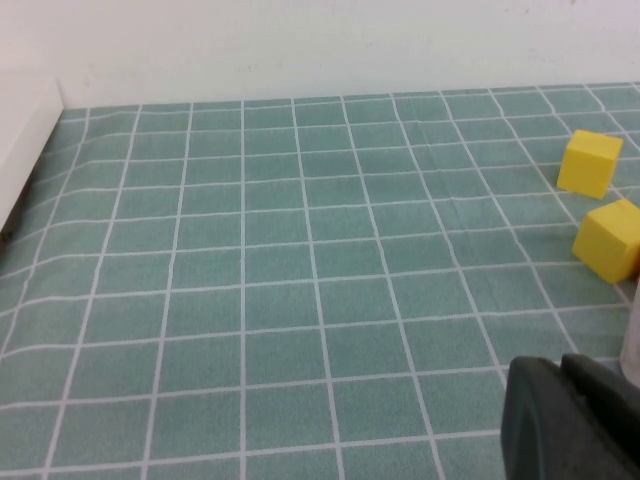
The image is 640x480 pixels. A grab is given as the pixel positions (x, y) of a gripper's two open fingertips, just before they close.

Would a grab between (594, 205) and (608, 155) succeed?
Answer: Yes

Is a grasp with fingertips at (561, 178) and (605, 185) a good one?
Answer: No

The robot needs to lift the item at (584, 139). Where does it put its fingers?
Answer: [[548, 165], [624, 184]]

